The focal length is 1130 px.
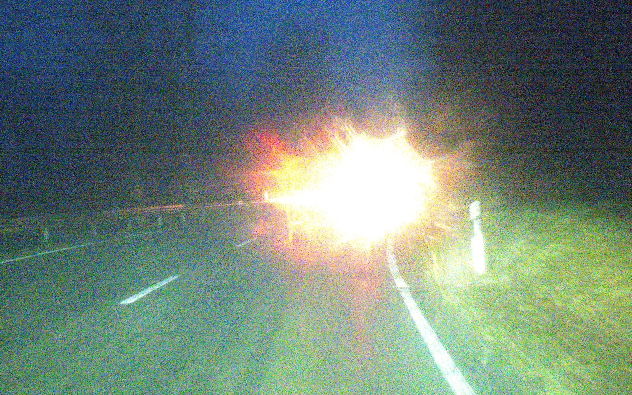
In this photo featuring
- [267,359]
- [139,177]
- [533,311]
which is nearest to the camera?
[267,359]

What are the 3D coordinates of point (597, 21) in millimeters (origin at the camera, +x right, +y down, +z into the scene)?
(6532, -3927, 25981)

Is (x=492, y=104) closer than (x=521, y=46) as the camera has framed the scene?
No

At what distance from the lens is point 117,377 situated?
8.85 m

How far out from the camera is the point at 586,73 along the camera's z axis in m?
29.9

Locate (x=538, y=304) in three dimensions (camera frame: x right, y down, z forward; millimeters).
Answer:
(2477, 1212, 12438)

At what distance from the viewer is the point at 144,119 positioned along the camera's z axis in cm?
4676

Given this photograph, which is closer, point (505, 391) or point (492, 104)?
point (505, 391)

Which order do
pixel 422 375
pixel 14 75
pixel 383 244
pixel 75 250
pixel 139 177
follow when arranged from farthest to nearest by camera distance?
1. pixel 139 177
2. pixel 383 244
3. pixel 14 75
4. pixel 75 250
5. pixel 422 375

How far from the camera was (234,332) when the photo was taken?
11.2 m

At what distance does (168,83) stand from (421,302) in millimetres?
34852

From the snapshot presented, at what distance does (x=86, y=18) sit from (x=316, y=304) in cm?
3437

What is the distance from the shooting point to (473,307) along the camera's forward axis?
39.5ft

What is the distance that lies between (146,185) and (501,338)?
37704 millimetres

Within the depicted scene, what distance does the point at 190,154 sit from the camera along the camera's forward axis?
197 feet

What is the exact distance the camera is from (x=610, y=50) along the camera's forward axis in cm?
2953

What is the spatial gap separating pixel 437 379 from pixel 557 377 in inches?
53.5

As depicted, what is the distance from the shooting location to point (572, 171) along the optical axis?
105 ft

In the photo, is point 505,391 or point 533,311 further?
point 533,311

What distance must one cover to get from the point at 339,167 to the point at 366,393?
2323 cm

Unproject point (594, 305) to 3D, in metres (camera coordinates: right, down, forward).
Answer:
(2.74, 1.08, 11.00)

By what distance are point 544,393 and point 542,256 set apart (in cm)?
830

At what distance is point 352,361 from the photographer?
9489mm
